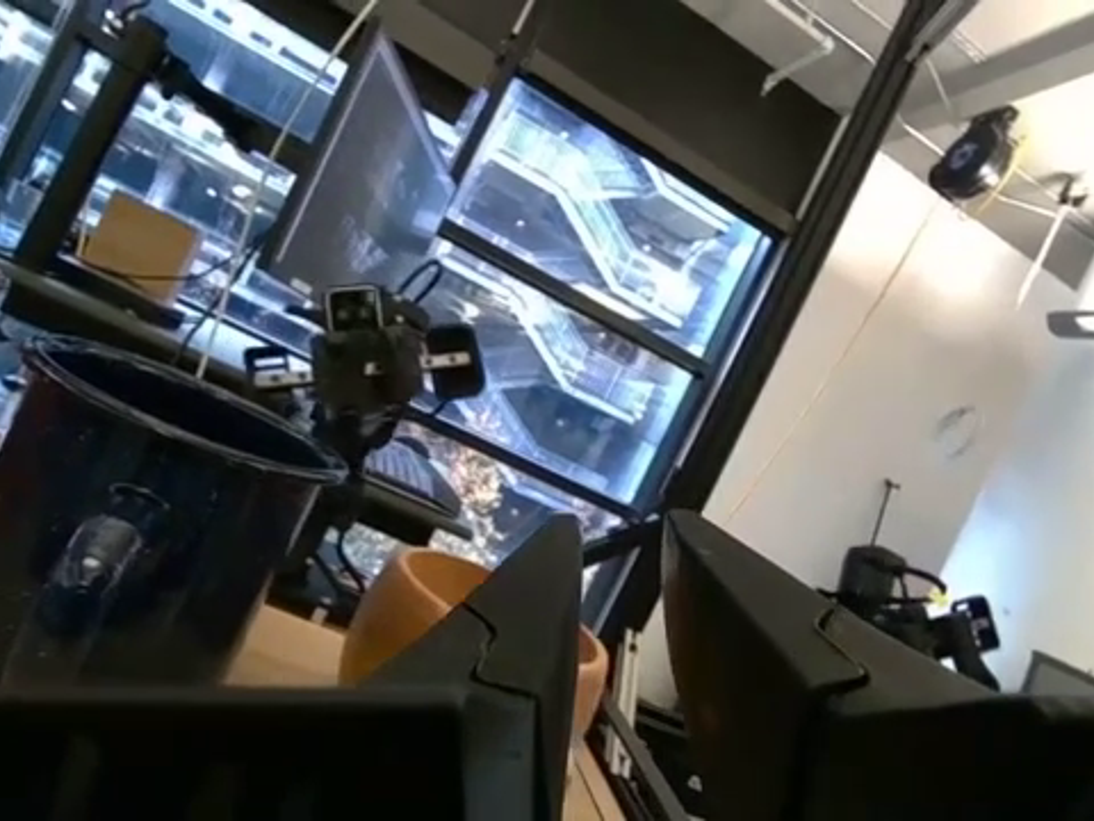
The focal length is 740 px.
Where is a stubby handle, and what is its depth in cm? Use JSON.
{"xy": [105, 548], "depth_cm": 17.8}
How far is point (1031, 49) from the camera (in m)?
3.135
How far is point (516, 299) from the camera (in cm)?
379.1
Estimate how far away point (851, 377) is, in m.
3.723
